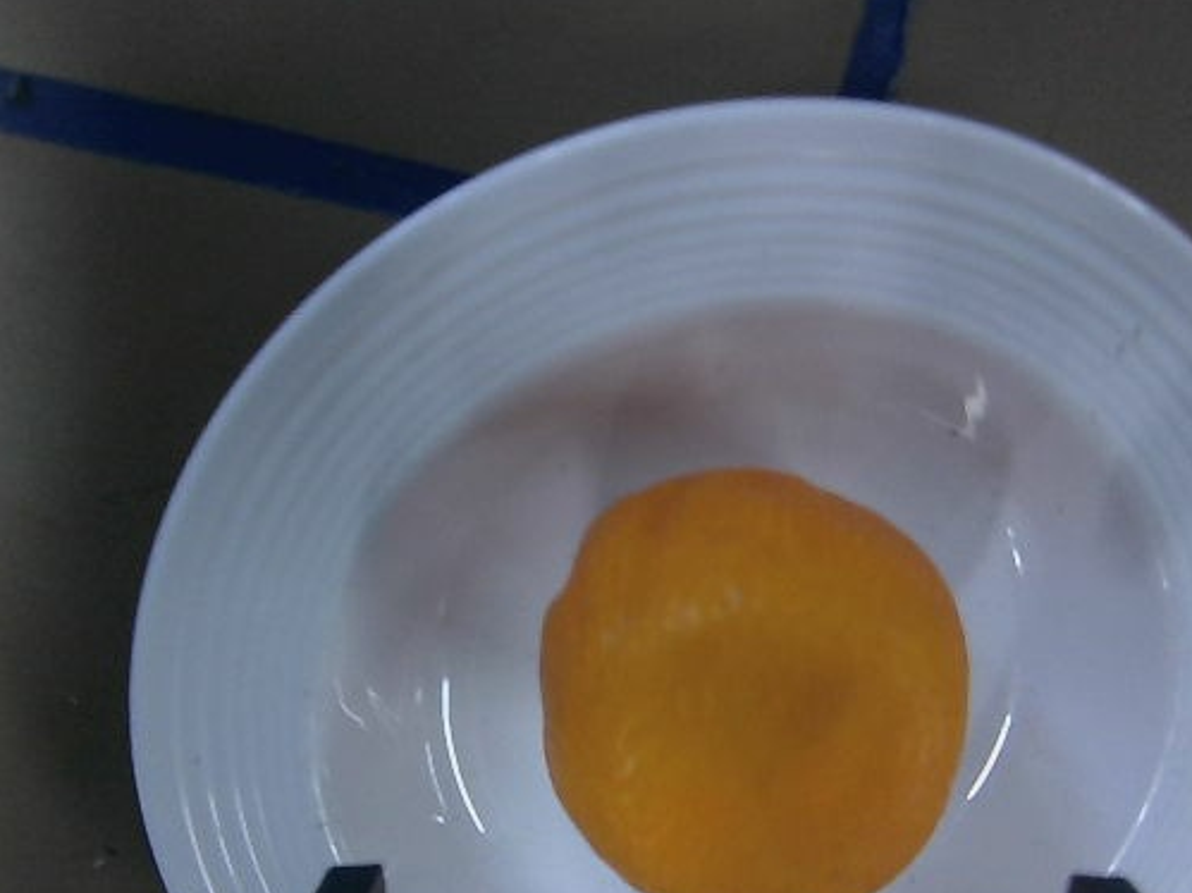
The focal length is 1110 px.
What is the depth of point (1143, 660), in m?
0.231
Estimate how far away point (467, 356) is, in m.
0.186
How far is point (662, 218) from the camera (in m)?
0.179
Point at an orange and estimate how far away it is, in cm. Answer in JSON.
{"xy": [758, 648], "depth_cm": 18.6}
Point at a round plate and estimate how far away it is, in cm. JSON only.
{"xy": [901, 306], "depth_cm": 19.5}
